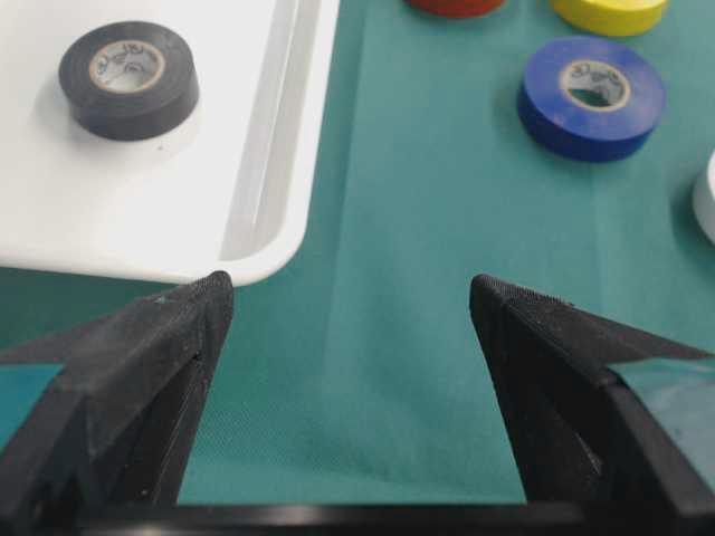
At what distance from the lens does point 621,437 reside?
90mm

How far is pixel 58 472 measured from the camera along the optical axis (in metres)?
0.09

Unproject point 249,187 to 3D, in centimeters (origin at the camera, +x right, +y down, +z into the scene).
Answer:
(-4.7, -3.7, 34.7)

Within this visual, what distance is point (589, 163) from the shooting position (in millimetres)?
368

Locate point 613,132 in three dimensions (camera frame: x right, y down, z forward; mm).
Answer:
(135, -65, 356)

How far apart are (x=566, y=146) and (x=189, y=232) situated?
0.637 ft

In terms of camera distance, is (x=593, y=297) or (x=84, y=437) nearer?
(x=84, y=437)

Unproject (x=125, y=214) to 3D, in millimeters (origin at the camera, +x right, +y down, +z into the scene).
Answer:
(-104, -22, 336)

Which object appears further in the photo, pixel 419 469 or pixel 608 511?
pixel 419 469

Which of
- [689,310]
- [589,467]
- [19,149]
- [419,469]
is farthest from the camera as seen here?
[19,149]

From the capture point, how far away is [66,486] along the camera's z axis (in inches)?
3.54

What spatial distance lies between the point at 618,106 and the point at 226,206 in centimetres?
20.6

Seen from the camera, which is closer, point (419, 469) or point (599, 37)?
point (419, 469)

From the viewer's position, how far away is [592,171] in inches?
14.39

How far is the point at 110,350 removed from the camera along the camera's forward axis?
0.11 metres

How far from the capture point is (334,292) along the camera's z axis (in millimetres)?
322

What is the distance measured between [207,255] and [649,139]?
24.0 cm

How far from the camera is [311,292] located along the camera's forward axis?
0.32 m

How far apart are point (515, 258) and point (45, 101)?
0.828 feet

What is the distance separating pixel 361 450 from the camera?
0.939 feet

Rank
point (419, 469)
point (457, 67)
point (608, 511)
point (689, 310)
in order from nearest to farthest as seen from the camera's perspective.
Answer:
point (608, 511) < point (419, 469) < point (689, 310) < point (457, 67)

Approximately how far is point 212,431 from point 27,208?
143mm

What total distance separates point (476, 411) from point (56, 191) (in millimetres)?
220
